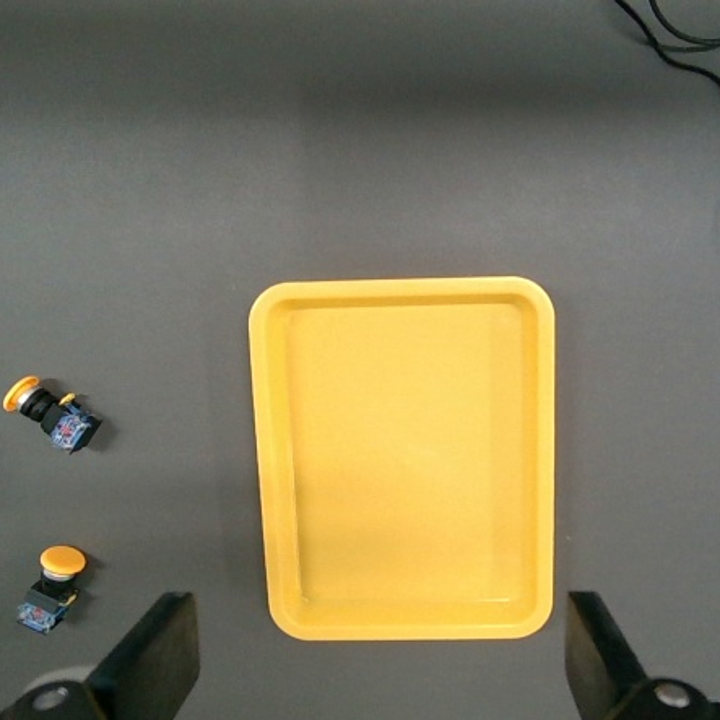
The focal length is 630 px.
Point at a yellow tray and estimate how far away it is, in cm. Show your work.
Location: (408, 455)
Opposite edges: (401, 279), (405, 638)
Size in the image = √((405 − 401)² + (638 − 279)²) = 359 px
Real size ≈ 33.5 cm
Distance = focal length × real size ÷ size in the image = 630 × 33.5 ÷ 359 = 58.8 cm
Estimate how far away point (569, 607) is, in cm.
14.7
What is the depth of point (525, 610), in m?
0.60
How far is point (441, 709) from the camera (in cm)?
63.4
